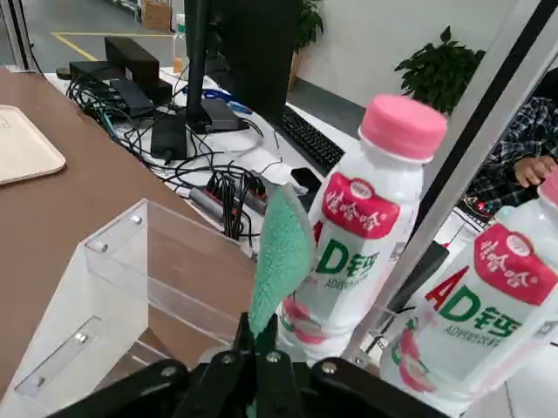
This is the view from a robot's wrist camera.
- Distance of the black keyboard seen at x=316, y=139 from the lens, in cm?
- It's about 101.8 cm away.
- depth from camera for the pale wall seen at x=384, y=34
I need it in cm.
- Looks like 298.5 cm.
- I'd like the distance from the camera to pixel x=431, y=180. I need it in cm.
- Maybe 29.8 cm.
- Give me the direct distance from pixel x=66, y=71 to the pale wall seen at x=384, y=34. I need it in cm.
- Estimated: 277.1 cm.
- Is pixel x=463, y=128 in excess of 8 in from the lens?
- yep
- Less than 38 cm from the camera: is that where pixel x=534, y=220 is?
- yep
